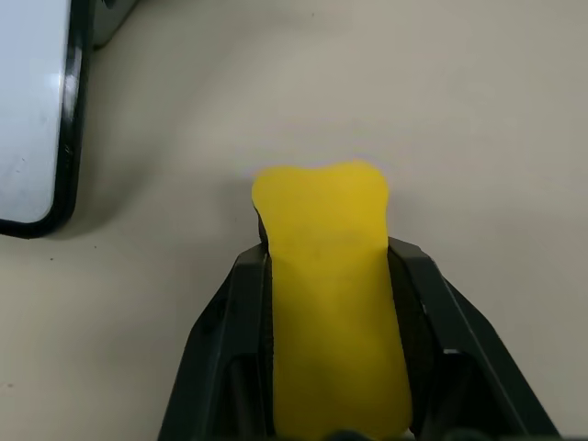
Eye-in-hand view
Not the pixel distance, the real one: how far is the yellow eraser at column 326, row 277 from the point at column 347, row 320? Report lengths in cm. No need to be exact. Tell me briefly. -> 1 cm or so.
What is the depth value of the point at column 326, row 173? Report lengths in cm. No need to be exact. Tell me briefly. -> It's about 10 cm away.
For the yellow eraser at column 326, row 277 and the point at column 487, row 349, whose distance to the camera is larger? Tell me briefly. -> The yellow eraser at column 326, row 277, I'd say.
